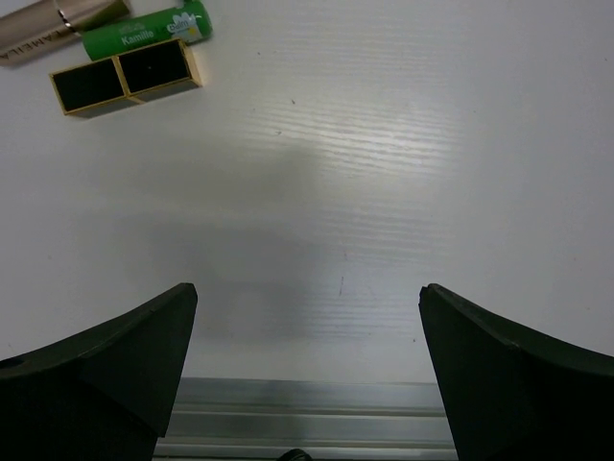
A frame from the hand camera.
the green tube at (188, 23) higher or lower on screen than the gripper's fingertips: higher
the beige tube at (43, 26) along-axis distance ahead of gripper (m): 0.134
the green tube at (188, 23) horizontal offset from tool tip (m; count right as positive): -0.064
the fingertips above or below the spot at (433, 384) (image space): above
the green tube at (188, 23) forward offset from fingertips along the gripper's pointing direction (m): 0.139
